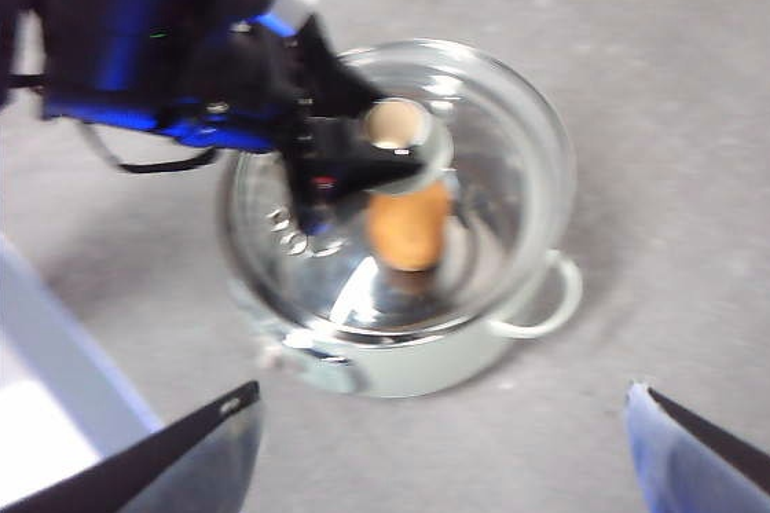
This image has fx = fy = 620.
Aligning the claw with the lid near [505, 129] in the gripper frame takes 45mm right and 8mm up.
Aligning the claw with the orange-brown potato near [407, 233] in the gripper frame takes 29mm left and 66mm down.
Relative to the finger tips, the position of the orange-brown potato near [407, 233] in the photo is higher.
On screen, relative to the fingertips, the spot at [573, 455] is lower.
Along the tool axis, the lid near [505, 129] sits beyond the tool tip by 357mm.
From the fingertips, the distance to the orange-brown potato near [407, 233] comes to 342mm.
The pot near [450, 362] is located 312mm from the end effector's fingertips.
